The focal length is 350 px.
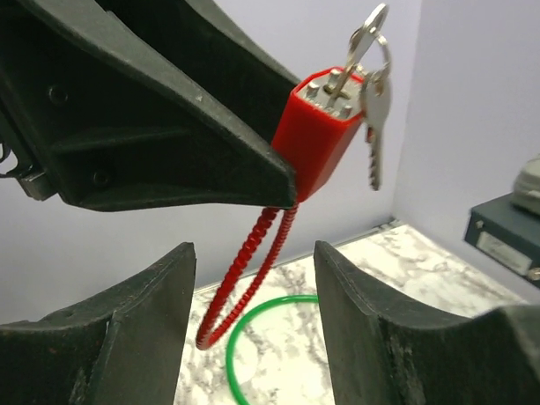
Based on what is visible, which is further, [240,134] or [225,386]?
[225,386]

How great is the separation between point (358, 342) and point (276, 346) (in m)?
0.543

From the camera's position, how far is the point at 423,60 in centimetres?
71.4

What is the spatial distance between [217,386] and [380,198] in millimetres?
589

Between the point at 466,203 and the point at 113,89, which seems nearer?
the point at 113,89

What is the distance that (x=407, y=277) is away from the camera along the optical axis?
71.1cm

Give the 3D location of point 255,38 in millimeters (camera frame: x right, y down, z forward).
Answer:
(-23, -268, 565)

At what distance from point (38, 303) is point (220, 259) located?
1.120 feet

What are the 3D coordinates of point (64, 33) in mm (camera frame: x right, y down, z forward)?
(-52, -43, 86)

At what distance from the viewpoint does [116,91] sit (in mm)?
101

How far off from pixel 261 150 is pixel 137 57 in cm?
4.1

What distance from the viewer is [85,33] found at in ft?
0.286

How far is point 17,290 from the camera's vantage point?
58.3 centimetres

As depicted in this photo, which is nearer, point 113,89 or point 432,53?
point 113,89

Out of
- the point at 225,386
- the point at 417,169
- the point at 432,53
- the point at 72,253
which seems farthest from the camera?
the point at 417,169

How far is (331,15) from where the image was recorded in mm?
605

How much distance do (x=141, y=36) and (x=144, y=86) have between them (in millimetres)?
50

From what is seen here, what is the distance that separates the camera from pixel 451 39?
0.646m

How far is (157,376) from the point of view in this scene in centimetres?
9.6

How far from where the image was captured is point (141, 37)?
0.132 m

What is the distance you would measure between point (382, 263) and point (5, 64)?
74.6 centimetres

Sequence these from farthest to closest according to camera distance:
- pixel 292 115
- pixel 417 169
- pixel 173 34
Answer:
pixel 417 169, pixel 173 34, pixel 292 115

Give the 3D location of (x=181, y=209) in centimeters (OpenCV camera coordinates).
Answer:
(-16.5, 1.4, 64.7)
